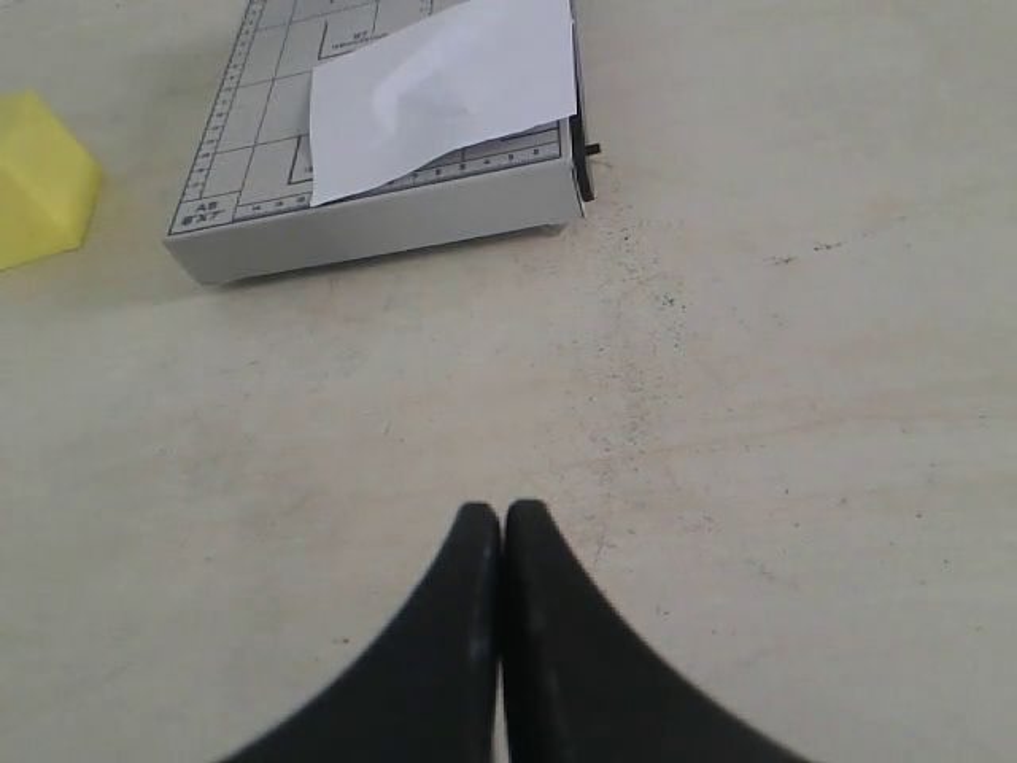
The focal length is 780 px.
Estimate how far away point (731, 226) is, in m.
0.31
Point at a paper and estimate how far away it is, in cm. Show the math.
Position in the image: (479, 72)
Endpoints: (310, 135), (573, 38)
Size in pixels = sqrt((573 - 310)^2 + (135 - 38)^2) = 280 px
True size ≈ 12.3 cm
Depth = focal length * true size / size in pixels = 780 * 12.3 / 280 = 34.3 cm
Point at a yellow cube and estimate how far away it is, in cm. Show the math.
Position in the image: (51, 178)
Endpoints: (50, 112), (50, 253)
Size in pixels = 253 - 112 = 141 px
True size ≈ 7.4 cm
Depth = focal length * true size / size in pixels = 780 * 7.4 / 141 = 40.9 cm
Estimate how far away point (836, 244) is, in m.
0.29
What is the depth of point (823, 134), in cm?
32.7
